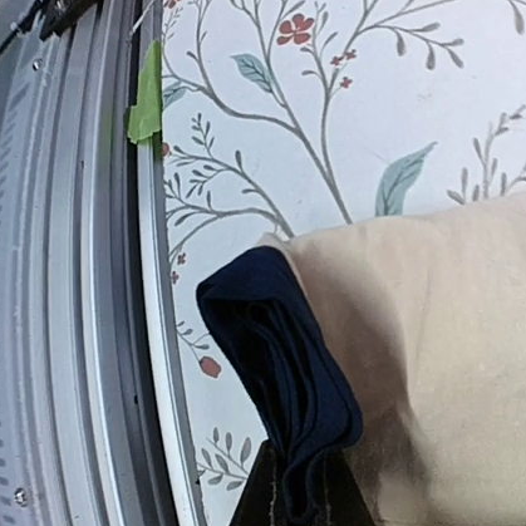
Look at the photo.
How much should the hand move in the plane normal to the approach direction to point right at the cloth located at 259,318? The gripper should go 0.9 cm left and 3.1 cm up.
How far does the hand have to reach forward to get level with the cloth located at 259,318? Still 1.5 cm.
